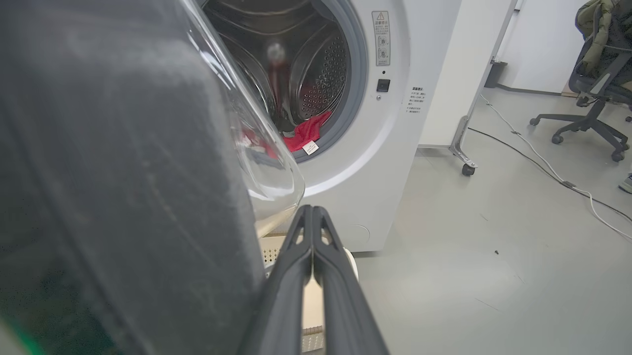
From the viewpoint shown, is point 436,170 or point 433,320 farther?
point 436,170

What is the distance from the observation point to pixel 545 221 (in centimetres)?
88.0

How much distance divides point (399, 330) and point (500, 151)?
132.9 centimetres

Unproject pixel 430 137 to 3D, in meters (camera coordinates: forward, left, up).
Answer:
(1.158, -0.551, 0.251)

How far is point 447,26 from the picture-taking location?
367 mm

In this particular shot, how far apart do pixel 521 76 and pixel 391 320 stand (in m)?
3.315

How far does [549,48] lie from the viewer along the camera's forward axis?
2403mm

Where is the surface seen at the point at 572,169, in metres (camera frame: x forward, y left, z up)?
(1.245, -1.385, 0.109)

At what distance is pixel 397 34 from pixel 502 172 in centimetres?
112.1

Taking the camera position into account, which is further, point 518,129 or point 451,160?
point 518,129

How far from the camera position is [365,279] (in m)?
0.632

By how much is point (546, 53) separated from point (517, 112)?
3.639 feet

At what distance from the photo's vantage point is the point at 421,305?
0.582 m

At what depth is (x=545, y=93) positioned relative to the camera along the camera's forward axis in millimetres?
2722

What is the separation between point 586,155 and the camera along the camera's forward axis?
1423 mm

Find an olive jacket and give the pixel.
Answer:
(595,14)

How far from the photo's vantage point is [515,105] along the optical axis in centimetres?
224.4
